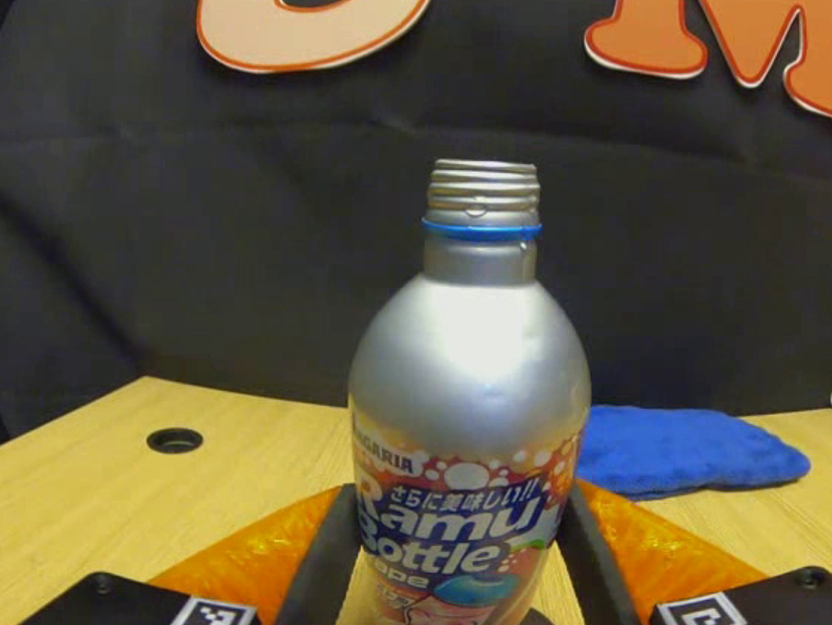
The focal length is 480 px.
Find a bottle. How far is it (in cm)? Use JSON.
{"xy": [471, 367], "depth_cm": 8.9}
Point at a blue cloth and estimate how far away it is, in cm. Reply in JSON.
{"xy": [658, 452], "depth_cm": 33.1}
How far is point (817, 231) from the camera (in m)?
0.402
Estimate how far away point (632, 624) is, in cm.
6.3
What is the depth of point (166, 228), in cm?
38.9
